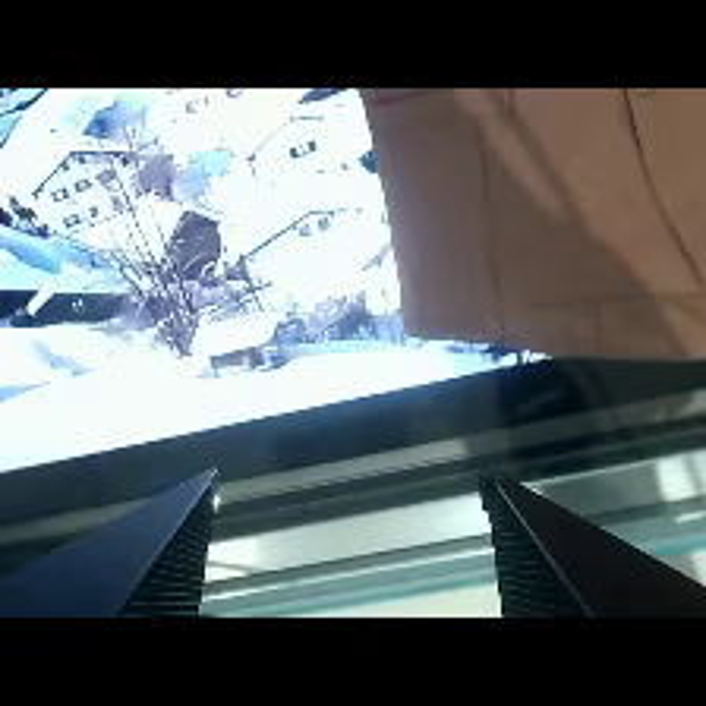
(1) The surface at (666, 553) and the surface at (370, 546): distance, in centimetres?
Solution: 15.2 cm.
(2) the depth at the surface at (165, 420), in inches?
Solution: 15.8 in.
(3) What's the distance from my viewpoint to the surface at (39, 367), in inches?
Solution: 15.7 in.
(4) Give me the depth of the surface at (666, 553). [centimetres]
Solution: 38.5 cm.
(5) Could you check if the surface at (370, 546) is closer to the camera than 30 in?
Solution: Yes.
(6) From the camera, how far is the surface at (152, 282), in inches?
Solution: 14.6 in.
